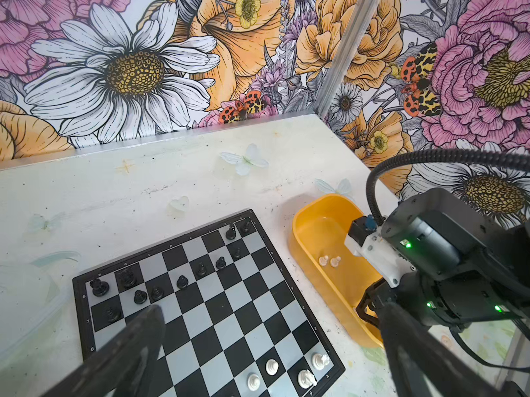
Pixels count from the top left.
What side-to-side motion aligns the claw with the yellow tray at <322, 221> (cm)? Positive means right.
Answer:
11.2
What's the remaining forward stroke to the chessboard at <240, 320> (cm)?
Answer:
15.2
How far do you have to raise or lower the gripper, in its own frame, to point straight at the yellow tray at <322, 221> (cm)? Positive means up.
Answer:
-18.9
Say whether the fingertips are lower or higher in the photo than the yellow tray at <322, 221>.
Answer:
lower
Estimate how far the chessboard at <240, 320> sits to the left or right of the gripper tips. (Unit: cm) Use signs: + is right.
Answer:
-4.6
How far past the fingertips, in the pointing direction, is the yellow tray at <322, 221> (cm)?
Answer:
35.1
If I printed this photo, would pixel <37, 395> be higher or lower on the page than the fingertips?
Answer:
lower
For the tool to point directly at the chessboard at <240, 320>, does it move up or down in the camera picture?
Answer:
down
